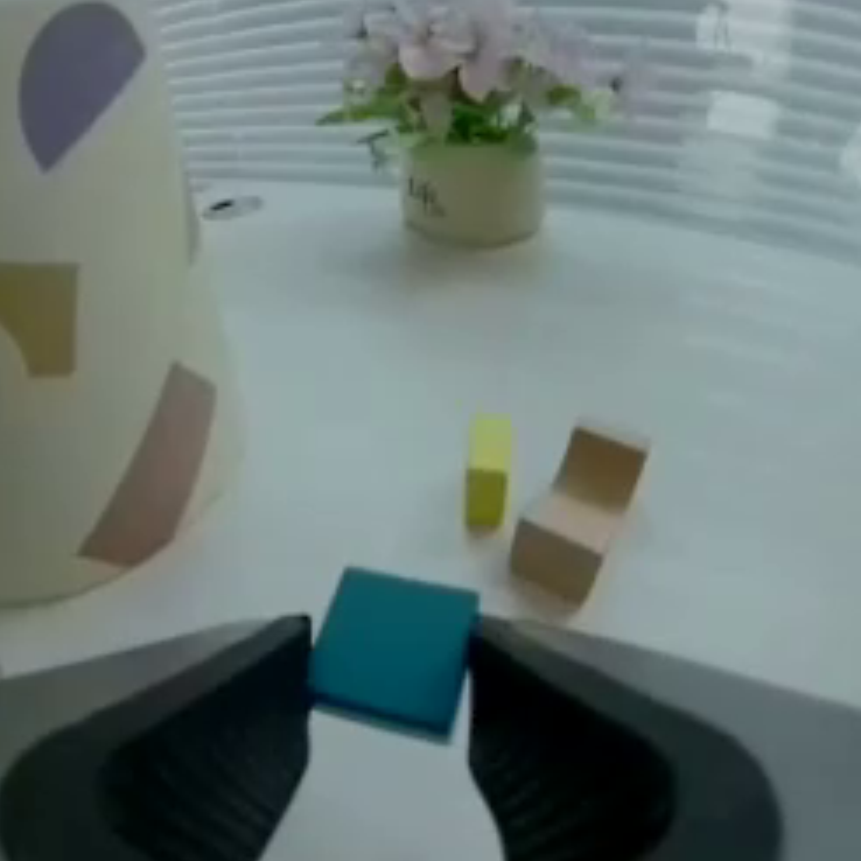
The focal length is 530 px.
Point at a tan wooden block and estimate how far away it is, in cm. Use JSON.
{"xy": [579, 516], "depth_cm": 16.9}
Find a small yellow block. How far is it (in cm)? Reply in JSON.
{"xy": [491, 470], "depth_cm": 18.2}
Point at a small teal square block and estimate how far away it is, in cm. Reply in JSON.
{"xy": [400, 649], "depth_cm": 10.6}
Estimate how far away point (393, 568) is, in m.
0.187
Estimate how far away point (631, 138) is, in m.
0.431
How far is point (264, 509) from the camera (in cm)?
21.2
